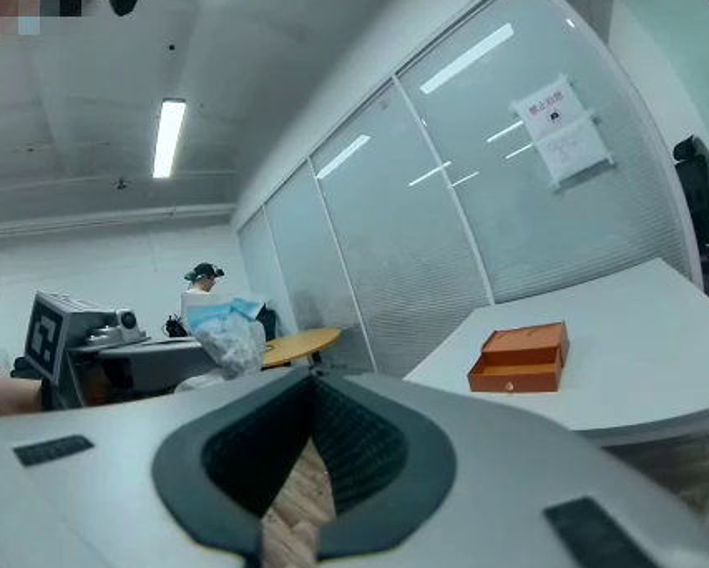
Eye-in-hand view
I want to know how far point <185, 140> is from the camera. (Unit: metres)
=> 2.603
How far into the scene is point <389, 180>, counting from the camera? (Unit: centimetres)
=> 168.2
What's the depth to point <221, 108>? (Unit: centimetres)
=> 235.2
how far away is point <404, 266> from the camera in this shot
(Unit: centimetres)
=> 179.2
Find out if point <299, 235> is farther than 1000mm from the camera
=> Yes.
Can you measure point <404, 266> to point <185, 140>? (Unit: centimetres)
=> 335.5
